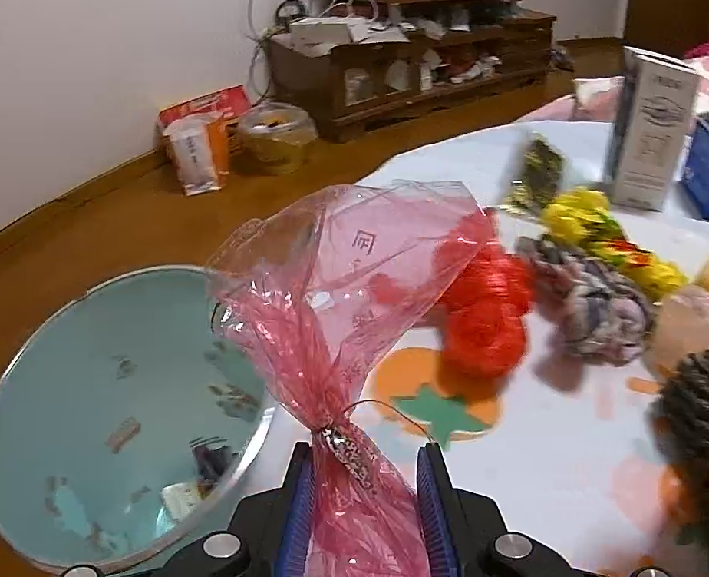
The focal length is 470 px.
Question: Work out how far the point at (422,103) is from the camera's viewpoint. Report lengths in centimeters. Just the number.
Answer: 197

Question: The point at (232,206) — depth, in centimeters? Just the number.
Answer: 155

Question: So is the point at (141,433) further from the camera than 73 centimetres, would you say? Write 1 for yes and 0 for no.
Answer: 0

Question: Tell me how far into the scene the point at (683,22) sits, measured from the camera. Report lengths in centimeters. Just the number.
Answer: 267

